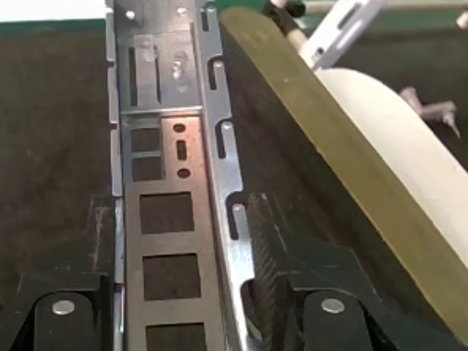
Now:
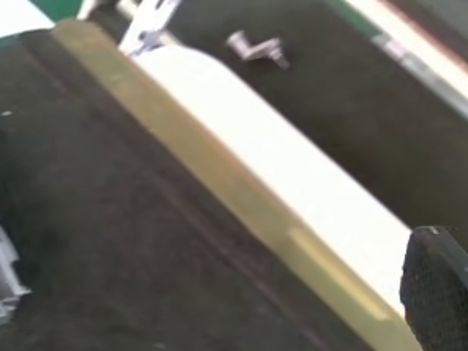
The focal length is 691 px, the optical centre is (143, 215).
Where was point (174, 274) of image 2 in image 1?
hidden
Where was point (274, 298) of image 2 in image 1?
out of view
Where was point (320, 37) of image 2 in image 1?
out of view
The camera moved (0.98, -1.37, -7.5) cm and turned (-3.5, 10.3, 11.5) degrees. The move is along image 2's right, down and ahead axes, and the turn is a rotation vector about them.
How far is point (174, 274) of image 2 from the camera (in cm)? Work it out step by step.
In image 1: hidden, so can't triangulate
Estimated depth ≈ 38.0 cm
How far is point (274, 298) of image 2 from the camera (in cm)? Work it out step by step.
In image 1: out of view, so can't triangulate
Estimated depth ≈ 39.7 cm
